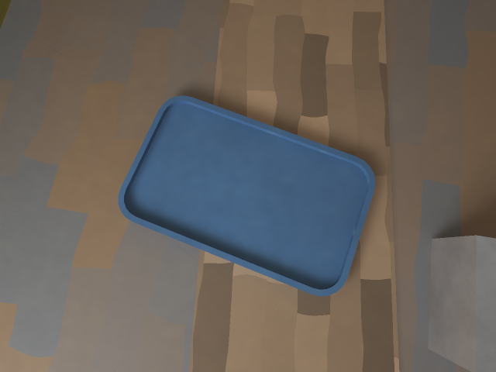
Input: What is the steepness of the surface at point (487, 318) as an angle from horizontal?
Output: ~0°
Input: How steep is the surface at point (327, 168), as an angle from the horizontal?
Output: ~0°
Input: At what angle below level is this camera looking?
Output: ~78°
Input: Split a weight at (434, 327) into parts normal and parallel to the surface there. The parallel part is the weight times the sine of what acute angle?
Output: ~90°
